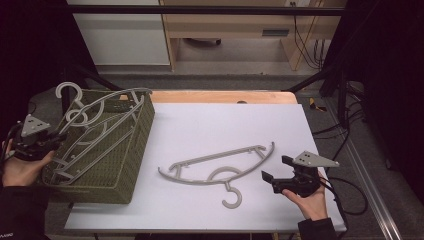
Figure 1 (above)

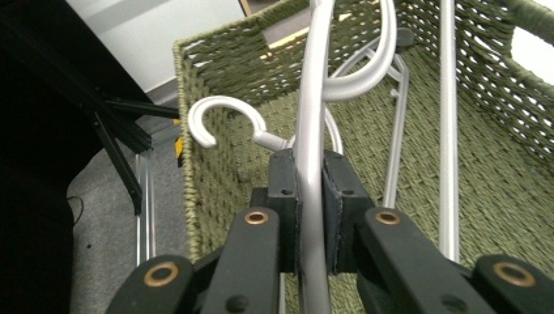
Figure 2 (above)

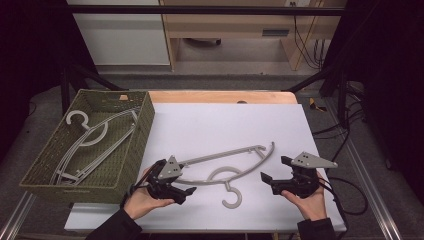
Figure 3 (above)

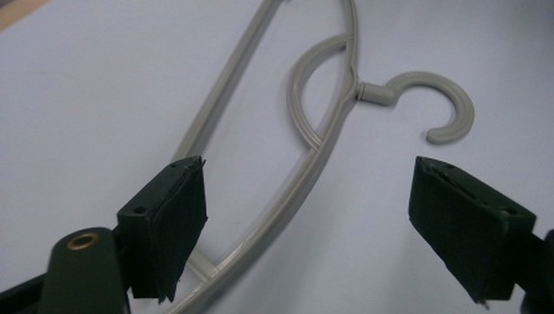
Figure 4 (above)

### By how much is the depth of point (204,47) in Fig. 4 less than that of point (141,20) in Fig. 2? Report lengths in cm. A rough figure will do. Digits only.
92

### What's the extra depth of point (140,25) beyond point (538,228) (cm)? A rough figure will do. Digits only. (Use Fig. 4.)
13

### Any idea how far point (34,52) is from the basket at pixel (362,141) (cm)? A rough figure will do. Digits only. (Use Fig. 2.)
105

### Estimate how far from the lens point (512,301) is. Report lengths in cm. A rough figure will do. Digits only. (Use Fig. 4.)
13

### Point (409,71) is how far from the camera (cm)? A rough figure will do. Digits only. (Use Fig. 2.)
32

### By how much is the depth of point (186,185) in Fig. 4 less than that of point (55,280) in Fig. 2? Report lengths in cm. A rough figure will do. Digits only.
93

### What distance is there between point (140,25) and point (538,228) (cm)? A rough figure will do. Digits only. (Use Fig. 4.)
35

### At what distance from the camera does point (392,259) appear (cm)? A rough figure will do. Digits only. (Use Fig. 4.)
16

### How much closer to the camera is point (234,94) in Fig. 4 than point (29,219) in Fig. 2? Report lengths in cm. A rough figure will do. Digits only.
78

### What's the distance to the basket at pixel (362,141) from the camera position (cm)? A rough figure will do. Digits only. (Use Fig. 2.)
29

